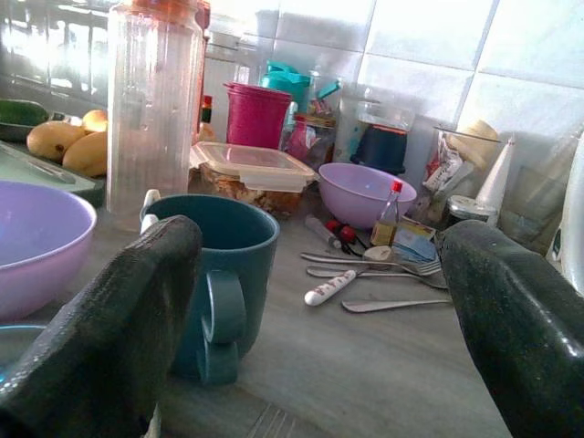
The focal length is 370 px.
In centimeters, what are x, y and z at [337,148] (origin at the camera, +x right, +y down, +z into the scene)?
(8.2, -12.1, 67.6)

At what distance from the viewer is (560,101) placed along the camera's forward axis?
55.1 cm

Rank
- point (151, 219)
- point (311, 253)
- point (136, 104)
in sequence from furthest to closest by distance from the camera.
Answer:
point (311, 253)
point (136, 104)
point (151, 219)

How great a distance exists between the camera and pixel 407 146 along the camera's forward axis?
2.161ft

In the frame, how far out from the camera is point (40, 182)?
0.41m

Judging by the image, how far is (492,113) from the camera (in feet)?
1.95

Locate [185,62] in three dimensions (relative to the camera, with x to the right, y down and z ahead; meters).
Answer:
(-0.099, -0.141, 0.343)

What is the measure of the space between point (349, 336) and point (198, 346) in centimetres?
13.6

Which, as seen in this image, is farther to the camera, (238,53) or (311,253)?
(238,53)

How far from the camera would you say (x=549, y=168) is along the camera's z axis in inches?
21.61

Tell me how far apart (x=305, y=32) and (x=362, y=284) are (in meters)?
0.53

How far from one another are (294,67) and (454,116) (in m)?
0.31

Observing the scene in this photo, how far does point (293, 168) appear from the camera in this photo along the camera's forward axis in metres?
0.50

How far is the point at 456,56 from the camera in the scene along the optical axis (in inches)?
23.69

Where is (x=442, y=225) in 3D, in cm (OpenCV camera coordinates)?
(22.2, 1.7, 54.8)

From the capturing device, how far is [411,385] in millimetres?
250

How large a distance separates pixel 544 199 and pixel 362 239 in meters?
0.29

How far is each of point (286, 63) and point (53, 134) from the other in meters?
0.43

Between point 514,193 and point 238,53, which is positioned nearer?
point 514,193

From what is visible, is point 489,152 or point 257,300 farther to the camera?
point 489,152

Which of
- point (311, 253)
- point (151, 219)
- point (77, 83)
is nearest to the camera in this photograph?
point (151, 219)

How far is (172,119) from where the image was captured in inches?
14.03

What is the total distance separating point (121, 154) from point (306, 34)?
0.48 metres
